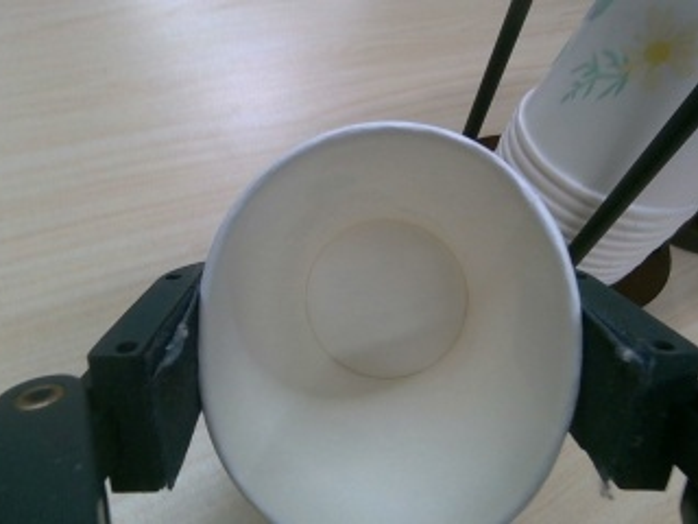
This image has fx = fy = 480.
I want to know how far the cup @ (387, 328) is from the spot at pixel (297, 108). 17.6 centimetres.
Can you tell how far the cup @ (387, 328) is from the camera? 11.0 centimetres.
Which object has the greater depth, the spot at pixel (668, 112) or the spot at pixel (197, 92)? The spot at pixel (197, 92).
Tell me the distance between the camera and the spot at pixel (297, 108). 25.1 centimetres.
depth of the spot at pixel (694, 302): 21.4 centimetres.
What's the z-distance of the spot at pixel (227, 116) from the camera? 23.8 centimetres.
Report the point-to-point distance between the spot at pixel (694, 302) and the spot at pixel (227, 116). 23.3 centimetres.
